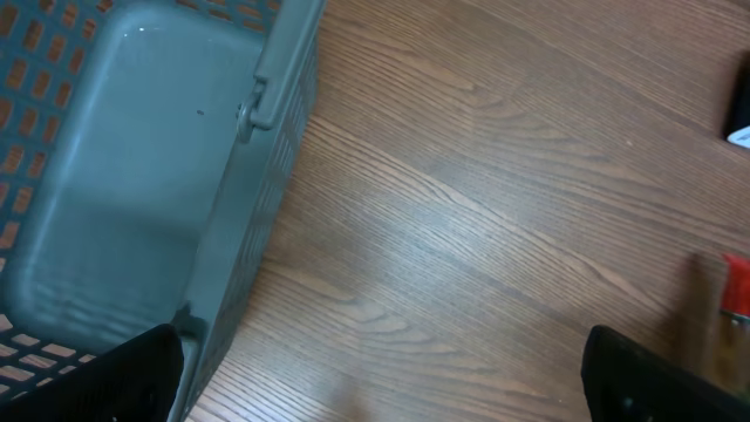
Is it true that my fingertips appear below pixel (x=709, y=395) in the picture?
No.
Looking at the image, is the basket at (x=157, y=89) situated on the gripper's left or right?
Left!
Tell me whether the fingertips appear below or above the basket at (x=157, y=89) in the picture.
In the picture, the fingertips are below the basket at (x=157, y=89).
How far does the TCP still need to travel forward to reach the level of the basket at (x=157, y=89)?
35.8 cm from the fingertips.
